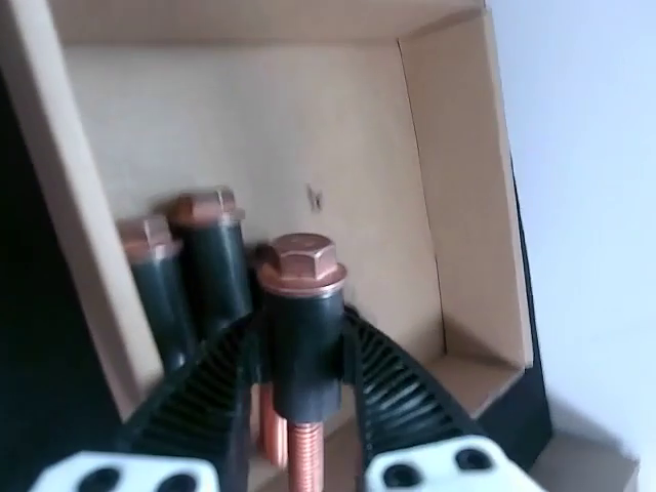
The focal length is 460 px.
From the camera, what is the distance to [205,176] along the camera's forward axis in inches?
6.19

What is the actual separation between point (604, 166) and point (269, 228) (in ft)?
0.565

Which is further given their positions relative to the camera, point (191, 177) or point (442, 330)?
point (442, 330)

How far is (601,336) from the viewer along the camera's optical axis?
0.845 feet

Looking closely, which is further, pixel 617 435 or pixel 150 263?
pixel 617 435

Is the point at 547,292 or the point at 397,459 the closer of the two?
the point at 397,459

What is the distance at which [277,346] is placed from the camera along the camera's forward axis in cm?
12.0

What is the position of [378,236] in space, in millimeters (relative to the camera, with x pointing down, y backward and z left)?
(-1, -219, -26)

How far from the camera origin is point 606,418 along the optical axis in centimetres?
27.0

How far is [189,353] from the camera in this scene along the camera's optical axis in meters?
0.143

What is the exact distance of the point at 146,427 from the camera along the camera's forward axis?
0.280 feet

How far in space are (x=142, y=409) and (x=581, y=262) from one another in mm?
240

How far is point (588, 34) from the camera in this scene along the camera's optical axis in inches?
8.64

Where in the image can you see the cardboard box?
(451,185)

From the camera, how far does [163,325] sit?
0.450 ft

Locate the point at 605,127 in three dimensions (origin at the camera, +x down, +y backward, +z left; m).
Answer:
(-0.054, -0.227, -0.137)

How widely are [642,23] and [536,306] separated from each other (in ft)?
0.509

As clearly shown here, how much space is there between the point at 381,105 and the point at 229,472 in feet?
0.585
